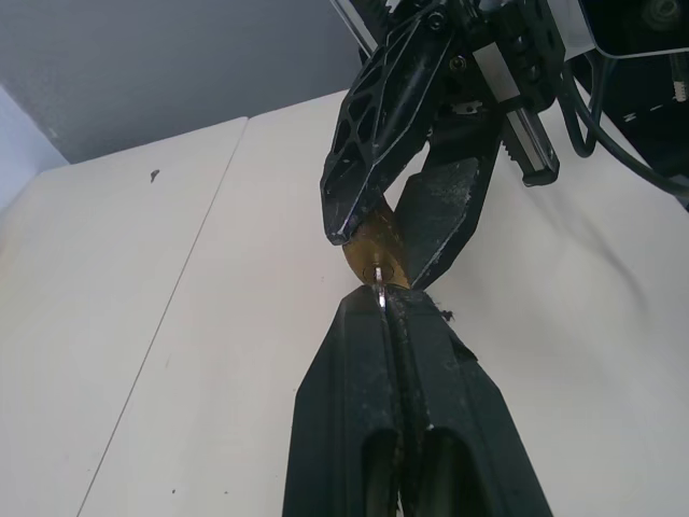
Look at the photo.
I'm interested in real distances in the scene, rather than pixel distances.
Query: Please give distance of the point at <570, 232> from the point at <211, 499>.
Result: 257 mm
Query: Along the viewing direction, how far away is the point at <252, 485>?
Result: 218 mm
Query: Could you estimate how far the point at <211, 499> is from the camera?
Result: 219 mm
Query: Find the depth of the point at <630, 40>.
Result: 114 mm
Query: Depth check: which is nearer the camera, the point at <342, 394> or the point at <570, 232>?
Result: the point at <342, 394>
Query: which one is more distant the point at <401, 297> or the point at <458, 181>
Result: the point at <458, 181>
